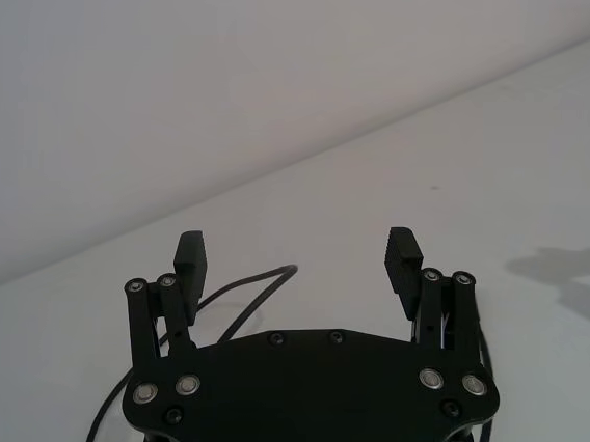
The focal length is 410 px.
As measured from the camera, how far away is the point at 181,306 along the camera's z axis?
0.14 metres

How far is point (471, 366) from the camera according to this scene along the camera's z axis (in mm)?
111

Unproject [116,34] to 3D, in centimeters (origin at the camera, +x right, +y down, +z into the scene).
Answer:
(-18.3, -19.1, 41.0)

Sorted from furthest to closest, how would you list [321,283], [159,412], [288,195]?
[288,195] → [321,283] → [159,412]

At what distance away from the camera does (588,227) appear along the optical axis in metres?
0.34

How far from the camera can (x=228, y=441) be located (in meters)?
0.09

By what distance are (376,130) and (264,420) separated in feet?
1.82

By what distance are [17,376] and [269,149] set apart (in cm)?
38.3

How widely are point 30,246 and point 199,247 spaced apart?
442 mm

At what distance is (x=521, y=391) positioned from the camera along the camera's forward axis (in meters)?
0.26

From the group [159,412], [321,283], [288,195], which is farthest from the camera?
[288,195]

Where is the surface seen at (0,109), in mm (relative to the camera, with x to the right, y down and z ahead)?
(-309, -117, 415)

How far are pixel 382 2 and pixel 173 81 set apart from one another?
27.4cm

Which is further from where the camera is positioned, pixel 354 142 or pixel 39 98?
pixel 354 142

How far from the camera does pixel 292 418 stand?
0.10 m

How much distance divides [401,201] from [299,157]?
194 mm

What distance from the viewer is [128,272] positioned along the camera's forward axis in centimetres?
46.8

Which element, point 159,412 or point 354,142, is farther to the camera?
point 354,142

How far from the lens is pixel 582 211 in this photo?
1.179 feet

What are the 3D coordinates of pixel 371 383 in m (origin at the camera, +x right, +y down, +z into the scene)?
(0.020, 0.042, 0.106)

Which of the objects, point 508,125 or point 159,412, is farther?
point 508,125

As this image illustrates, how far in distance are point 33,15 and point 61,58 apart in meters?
0.04

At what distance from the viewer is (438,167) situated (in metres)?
0.48
